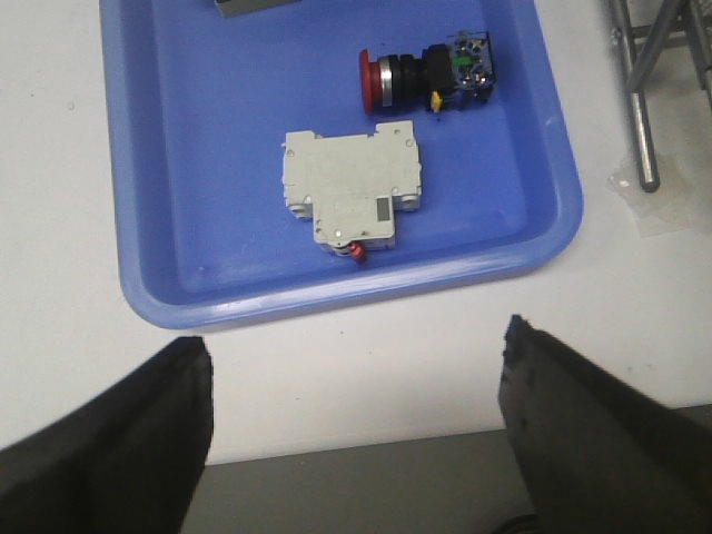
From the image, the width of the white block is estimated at 76 millimeters.
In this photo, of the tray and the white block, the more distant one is the tray.
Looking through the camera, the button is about 319 millimeters away.
